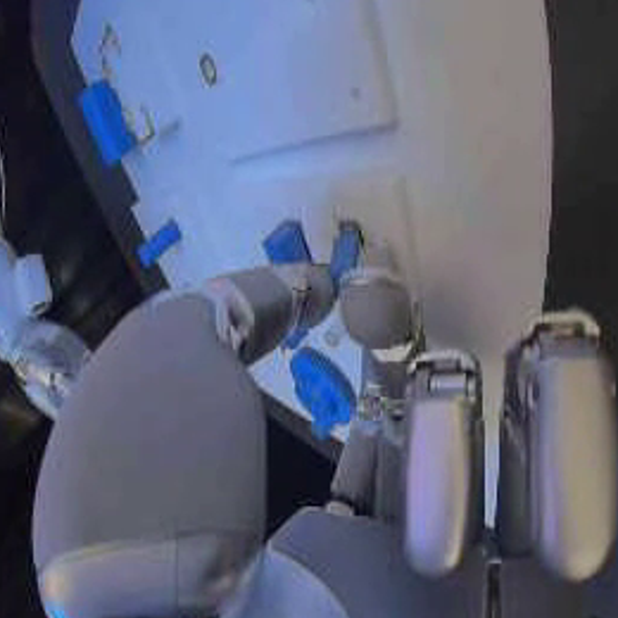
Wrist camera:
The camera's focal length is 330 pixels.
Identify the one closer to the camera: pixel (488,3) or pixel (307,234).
Should be pixel (488,3).
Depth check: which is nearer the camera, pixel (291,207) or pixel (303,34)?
Pixel (303,34).
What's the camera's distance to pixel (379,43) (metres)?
Roughly 0.088m.
